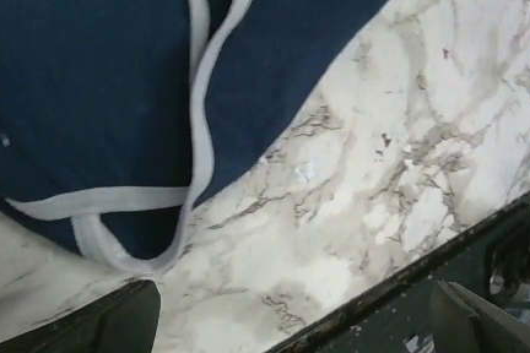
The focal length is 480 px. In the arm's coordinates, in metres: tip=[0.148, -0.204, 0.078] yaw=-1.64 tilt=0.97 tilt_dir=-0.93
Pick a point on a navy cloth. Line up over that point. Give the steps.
Navy cloth: at (55, 65)
Going straight down, the gripper lands at: (190, 252)
Error right in the image ≈ -0.040 m
Error up in the image ≈ 0.067 m
Image right, in the arm's axes = (cos(yaw), sin(yaw)) = (cos(-1.64), sin(-1.64)) = (-0.069, -0.998)
Image up, in the arm's axes = (-sin(yaw), cos(yaw)) = (0.998, -0.069)
Move = error right * image right + error up * image up = -0.040 * (-0.069, -0.998) + 0.067 * (0.998, -0.069) = (0.070, 0.035) m
New position = tip + move = (0.148, -0.204) + (0.070, 0.035) = (0.218, -0.169) m
Length of the move = sqrt(0.070^2 + 0.035^2) = 0.078 m
Lined up before moving (within 0.02 m)? 0.078 >= 0.02, so no
